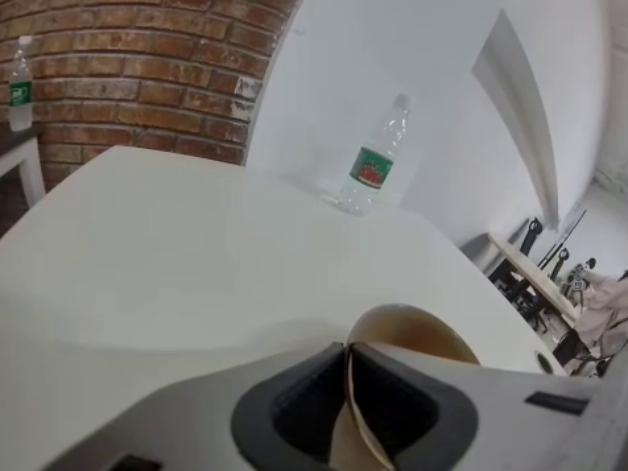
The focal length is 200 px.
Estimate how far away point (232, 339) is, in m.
0.124
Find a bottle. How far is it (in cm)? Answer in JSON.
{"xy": [375, 157], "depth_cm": 31.6}
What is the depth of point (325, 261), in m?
0.235
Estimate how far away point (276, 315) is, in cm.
15.4
